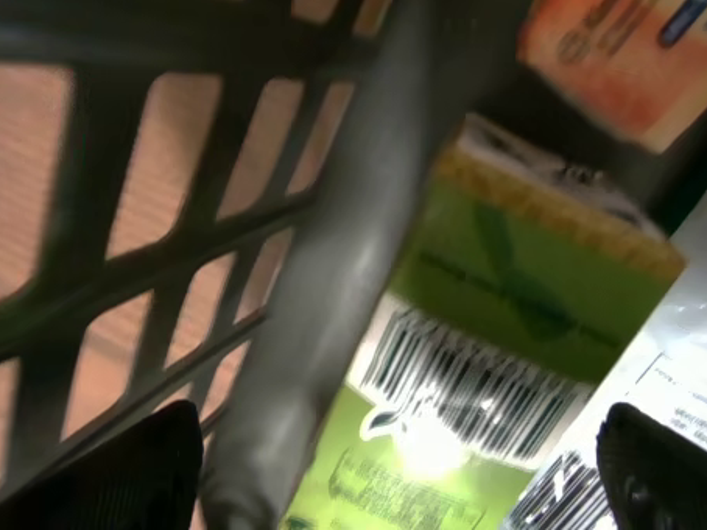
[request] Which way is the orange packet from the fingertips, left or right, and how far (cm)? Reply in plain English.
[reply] 3.3 centimeters to the right, more or less.
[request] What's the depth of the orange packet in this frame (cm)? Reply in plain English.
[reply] I'd estimate 6.6 centimeters.
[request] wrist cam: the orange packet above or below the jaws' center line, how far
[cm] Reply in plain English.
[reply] That's 6.8 centimeters up, gripper frame.
